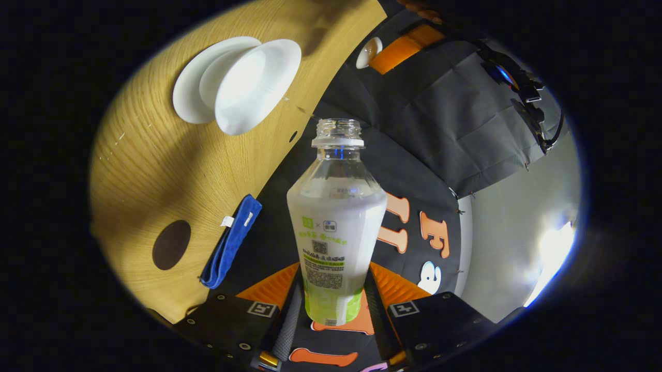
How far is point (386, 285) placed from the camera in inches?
3.49

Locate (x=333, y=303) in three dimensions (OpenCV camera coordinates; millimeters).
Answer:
(1, 99, 100)

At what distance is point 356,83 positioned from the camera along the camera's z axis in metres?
0.712

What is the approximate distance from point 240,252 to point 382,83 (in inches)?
42.97

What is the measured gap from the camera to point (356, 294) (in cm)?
10.4

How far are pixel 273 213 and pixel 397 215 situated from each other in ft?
1.789

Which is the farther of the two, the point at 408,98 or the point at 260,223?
the point at 408,98

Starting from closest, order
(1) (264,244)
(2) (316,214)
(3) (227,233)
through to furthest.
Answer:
(2) (316,214) → (3) (227,233) → (1) (264,244)

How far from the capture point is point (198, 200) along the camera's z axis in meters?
0.158

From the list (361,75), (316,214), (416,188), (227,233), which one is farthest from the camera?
(416,188)

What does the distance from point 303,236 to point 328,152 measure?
5.4cm

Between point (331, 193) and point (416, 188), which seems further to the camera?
point (416, 188)

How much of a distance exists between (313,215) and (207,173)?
0.162m

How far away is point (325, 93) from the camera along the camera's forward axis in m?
0.732

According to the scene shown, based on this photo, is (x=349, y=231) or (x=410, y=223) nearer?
(x=349, y=231)

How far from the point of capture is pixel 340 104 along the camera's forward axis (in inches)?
30.91

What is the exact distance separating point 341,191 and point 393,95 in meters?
0.972

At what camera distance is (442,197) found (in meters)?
1.050

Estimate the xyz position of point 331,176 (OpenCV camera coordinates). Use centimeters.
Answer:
(0.0, -0.8, 8.3)

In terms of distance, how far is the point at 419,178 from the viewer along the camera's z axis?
0.960 m

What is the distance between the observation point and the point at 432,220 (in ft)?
2.820

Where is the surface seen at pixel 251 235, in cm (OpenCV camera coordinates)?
(-25.7, 16.3, 46.9)

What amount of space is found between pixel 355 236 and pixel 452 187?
5.304ft
